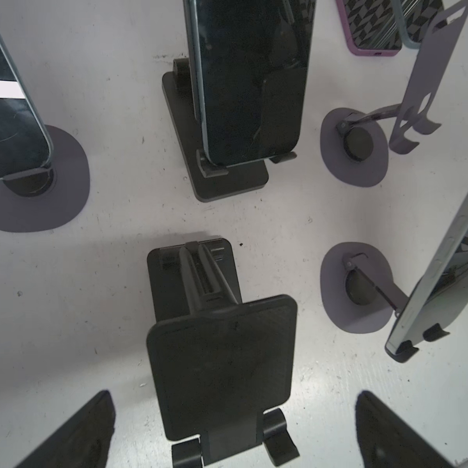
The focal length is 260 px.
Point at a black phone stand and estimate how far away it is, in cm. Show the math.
Pixel: (219, 343)
Opposite edges: (148, 354), (293, 352)
Size in pixels = √((293 − 148)² + (354 − 352)²) = 145 px
Physical size ≈ 6.9 cm
Distance from the camera = focal length × physical size / size in pixels = 260 × 6.9 / 145 = 12.4 cm
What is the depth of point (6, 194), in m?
0.198
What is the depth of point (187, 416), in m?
0.127
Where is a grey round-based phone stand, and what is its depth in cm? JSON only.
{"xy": [32, 203], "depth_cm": 20.1}
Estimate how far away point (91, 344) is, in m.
0.195
